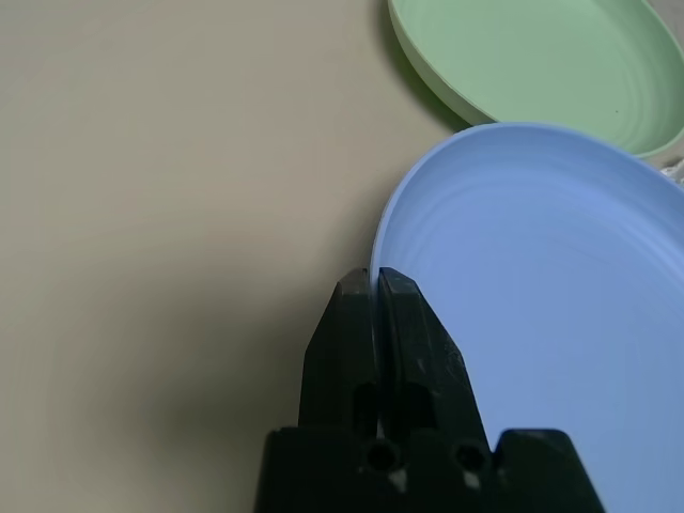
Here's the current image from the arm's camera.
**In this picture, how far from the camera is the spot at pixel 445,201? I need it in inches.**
6.5

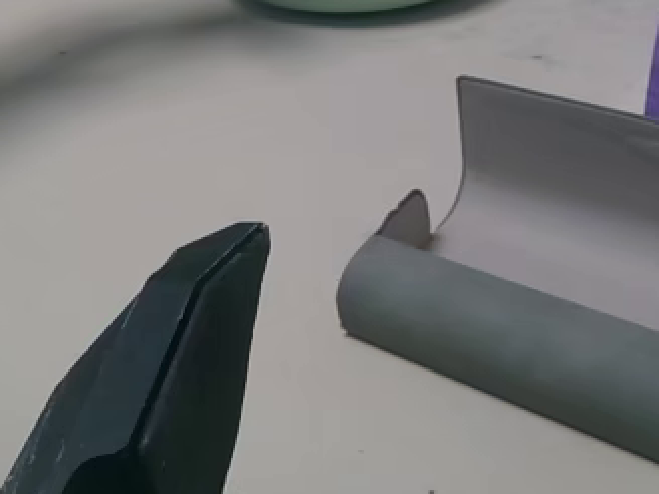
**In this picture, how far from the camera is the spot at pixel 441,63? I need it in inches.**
15.5

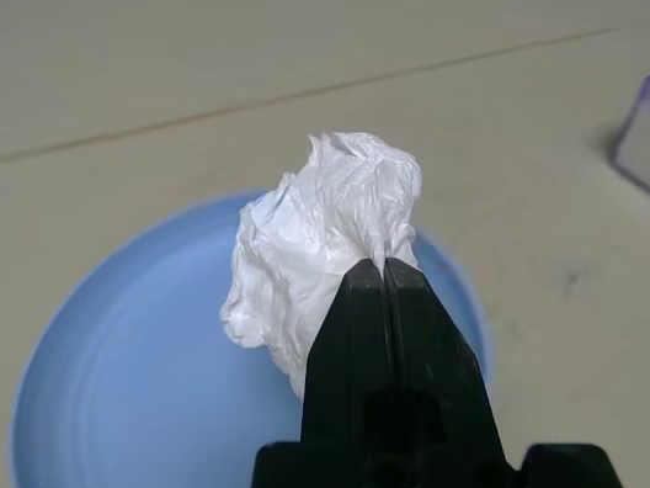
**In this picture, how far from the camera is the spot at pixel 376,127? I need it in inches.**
13.9

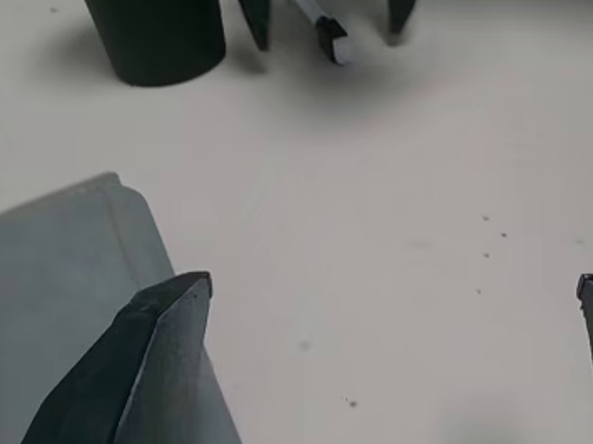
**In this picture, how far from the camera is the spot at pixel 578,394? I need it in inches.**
6.8

